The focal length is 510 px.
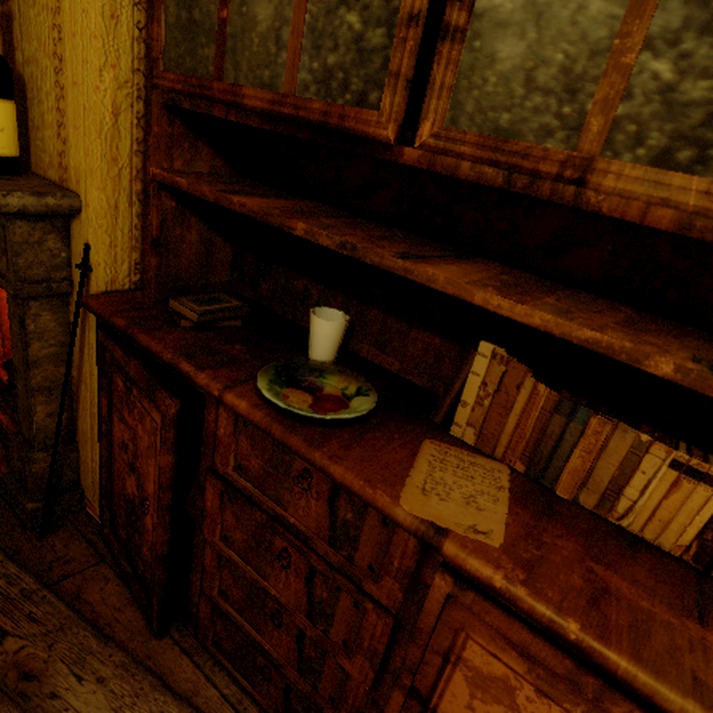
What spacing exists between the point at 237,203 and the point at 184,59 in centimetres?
37

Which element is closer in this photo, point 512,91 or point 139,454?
point 512,91

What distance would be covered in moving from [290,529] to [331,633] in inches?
10.3

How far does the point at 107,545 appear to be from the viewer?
1.84 meters

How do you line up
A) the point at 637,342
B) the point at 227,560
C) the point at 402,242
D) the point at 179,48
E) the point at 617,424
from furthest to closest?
the point at 227,560 > the point at 179,48 > the point at 402,242 > the point at 617,424 > the point at 637,342

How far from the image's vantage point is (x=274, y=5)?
107cm

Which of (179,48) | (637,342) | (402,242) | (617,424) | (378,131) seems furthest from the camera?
(179,48)

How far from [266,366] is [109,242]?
701 millimetres

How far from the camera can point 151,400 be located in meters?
1.31

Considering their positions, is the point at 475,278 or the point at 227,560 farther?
the point at 227,560

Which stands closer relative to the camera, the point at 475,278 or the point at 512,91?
the point at 512,91

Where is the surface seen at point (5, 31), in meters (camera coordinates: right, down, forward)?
(-1.09, -1.00, 1.62)

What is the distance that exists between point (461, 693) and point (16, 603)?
1408mm

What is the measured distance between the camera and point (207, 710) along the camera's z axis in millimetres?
1420

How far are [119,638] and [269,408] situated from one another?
102cm

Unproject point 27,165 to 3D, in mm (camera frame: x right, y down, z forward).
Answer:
(-1088, -625, 1712)

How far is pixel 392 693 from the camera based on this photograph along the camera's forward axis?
42.1 inches

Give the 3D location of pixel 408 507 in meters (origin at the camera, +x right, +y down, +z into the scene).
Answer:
(0.10, 0.29, 0.95)

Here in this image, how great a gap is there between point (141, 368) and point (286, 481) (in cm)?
52

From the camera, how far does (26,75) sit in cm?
160

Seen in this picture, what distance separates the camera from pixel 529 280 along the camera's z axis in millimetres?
1116

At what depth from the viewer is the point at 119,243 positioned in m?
1.59

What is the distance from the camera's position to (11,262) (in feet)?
5.04
